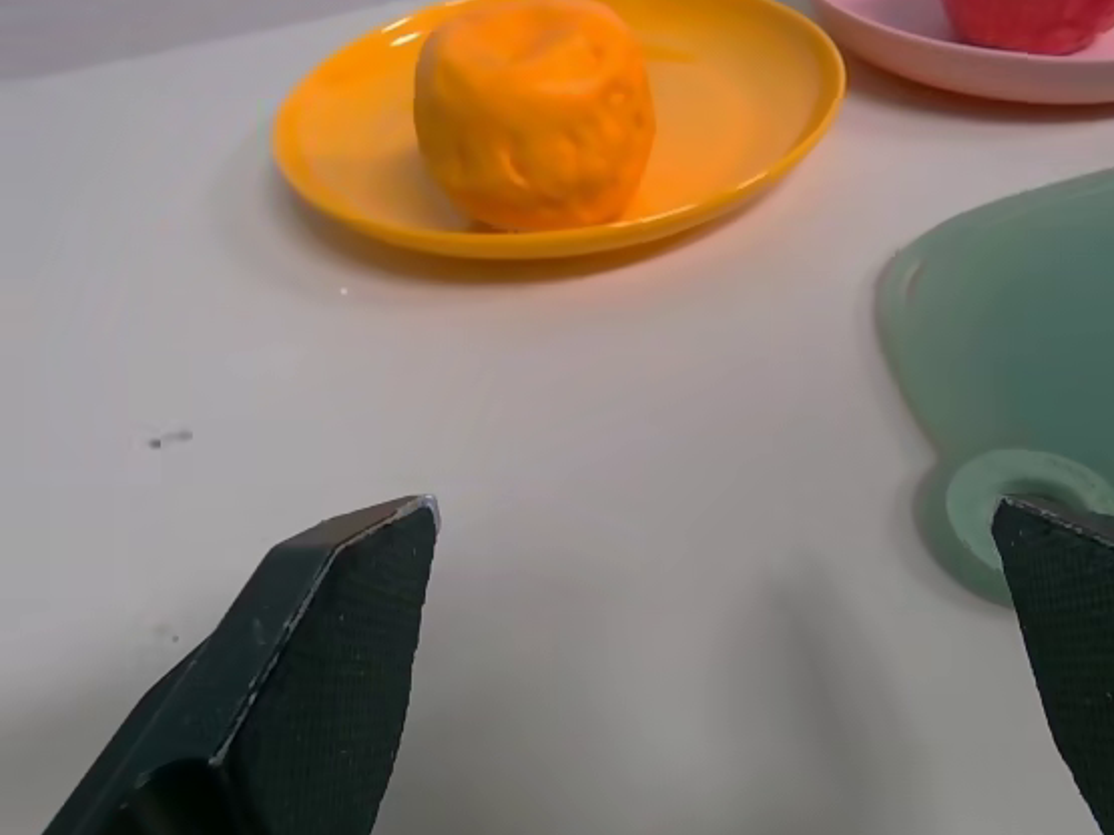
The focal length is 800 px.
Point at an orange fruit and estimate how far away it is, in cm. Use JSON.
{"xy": [536, 107], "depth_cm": 20.2}
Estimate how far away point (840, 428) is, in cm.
18.5
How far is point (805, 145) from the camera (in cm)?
24.3
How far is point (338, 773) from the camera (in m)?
0.071
